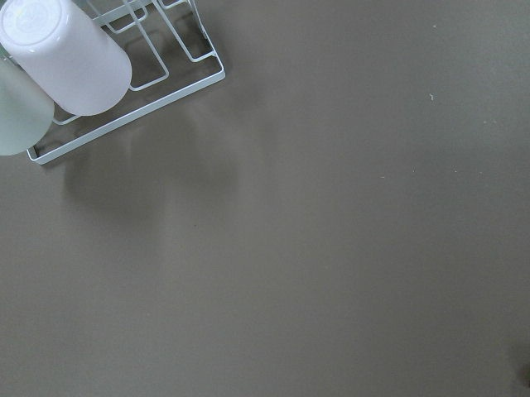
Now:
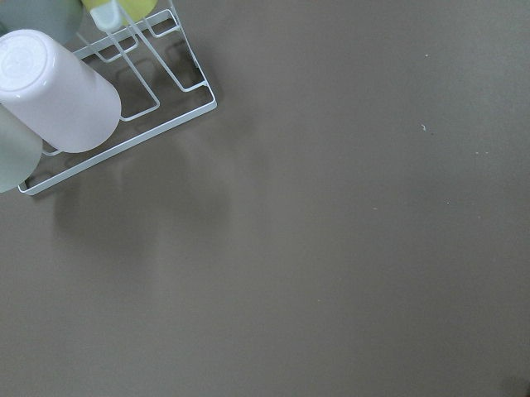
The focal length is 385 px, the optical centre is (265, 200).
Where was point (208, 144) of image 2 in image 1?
[216, 114]
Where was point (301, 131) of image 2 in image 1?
[309, 101]
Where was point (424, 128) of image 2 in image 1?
[432, 98]
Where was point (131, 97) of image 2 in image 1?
[140, 67]
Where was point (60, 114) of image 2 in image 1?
[73, 72]
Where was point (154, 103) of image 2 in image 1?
[163, 73]
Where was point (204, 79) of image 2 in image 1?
[212, 49]
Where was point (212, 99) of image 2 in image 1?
[220, 69]
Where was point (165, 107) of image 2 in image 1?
[173, 78]
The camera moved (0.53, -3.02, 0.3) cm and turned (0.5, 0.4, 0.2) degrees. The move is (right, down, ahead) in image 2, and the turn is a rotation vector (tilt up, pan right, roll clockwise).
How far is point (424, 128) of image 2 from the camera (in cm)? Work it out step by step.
In image 1: (432, 98)
Lens distortion: small
Without the rotation = (432, 98) rotated by (-0.5, -0.4, -0.2) degrees = (428, 101)
Parallax in y = 101 - 128 = -27 px
Pixels from centre = 101 - 200 = -99 px
Depth = (focal length · move down - pixels from centre · move ahead) / parallax = (385 · (-3.02) - (-99) · 0.3) / (-27) = (-1162.7 - (-29.7)) / (-27) = -1133 / (-27) = 42.0 cm
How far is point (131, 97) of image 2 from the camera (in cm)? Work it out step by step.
In image 1: (140, 67)
Lens distortion: small
Without the rotation = (140, 67) rotated by (-0.5, -0.4, -0.2) degrees = (137, 71)
Parallax in y = 71 - 97 = -26 px
Pixels from centre = 71 - 200 = -129 px
Depth = (focal length · move down - pixels from centre · move ahead) / parallax = (385 · (-3.02) - (-129) · 0.3) / (-26) = (-1162.7 - (-38.7)) / (-26) = -1124 / (-26) = 43.2 cm
